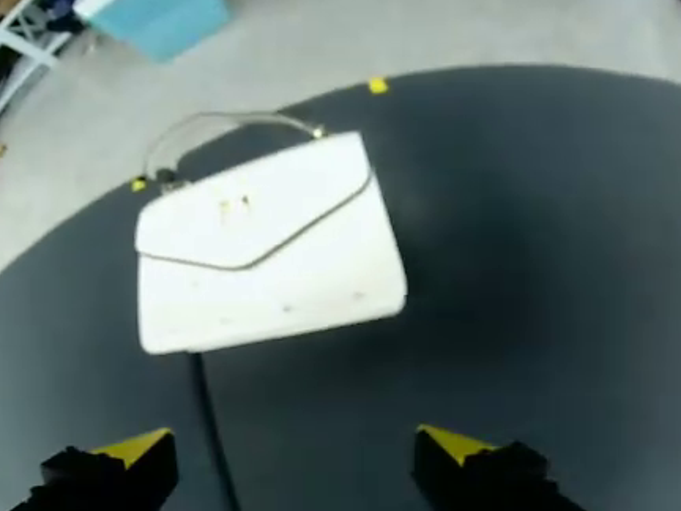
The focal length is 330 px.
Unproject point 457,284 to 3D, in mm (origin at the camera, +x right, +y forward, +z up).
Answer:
(93, 253, -20)

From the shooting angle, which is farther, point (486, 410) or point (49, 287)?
point (49, 287)

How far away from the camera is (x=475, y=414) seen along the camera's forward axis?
0.762ft

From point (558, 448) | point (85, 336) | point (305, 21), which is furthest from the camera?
point (305, 21)

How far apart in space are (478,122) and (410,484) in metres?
0.319

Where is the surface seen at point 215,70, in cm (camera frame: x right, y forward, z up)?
(-52.5, 128.9, 87.2)

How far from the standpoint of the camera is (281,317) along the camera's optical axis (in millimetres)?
207

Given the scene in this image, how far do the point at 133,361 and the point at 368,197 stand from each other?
283mm

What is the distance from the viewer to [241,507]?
24.3 centimetres

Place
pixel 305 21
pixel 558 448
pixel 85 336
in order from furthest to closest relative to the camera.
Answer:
pixel 305 21, pixel 85 336, pixel 558 448

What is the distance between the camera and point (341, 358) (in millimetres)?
257

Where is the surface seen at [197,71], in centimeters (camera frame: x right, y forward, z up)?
(-62.0, 130.7, 89.6)

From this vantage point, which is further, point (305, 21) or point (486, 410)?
point (305, 21)

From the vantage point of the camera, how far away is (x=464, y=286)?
9.92 inches

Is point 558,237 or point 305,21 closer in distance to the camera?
point 558,237

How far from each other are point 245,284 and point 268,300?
0.020 metres

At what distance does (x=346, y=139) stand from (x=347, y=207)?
0.052 metres

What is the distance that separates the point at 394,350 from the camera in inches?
9.92

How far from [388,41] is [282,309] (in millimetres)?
1377

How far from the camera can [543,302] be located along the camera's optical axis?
0.785 feet

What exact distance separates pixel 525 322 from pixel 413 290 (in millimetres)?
99

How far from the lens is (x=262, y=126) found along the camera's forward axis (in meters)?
0.303

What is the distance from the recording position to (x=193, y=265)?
0.736ft
